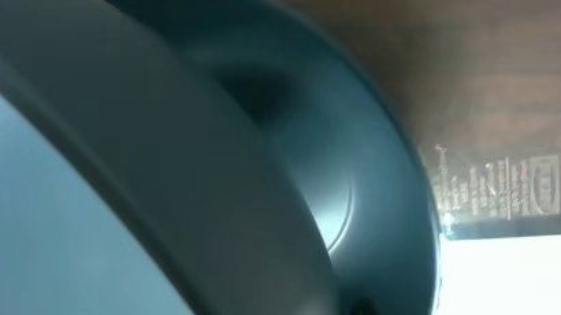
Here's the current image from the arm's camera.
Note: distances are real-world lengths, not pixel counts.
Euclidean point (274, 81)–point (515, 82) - 9.8 cm
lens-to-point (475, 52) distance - 16.4 cm
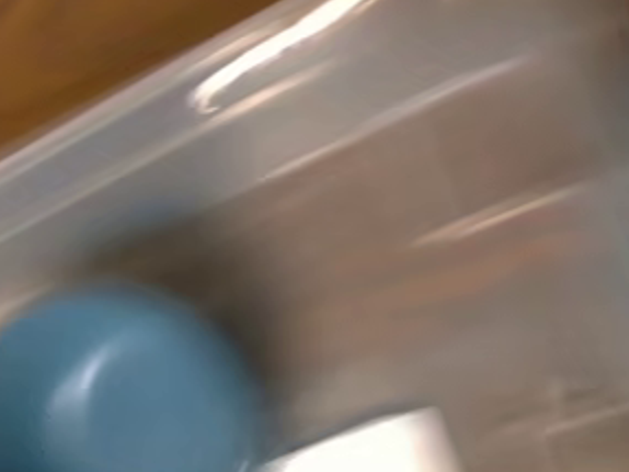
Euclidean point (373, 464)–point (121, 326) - 15.8 cm
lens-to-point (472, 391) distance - 35.2 cm
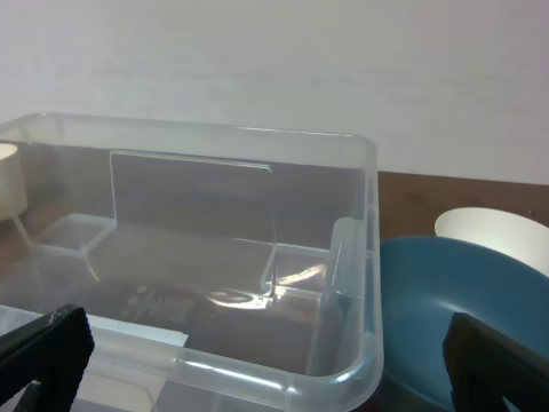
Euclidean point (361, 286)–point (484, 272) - 19.6 cm
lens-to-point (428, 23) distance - 48.1 cm
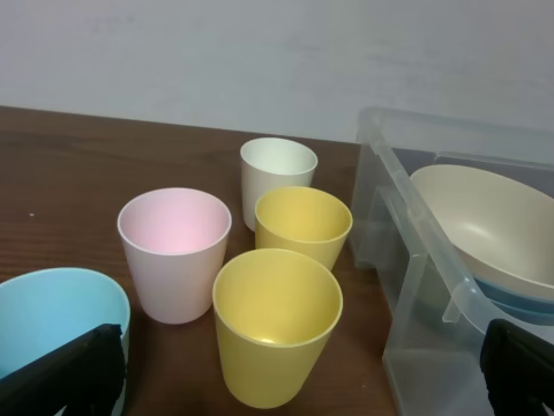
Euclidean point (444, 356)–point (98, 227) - 32.1 cm
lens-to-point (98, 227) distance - 37.1 cm
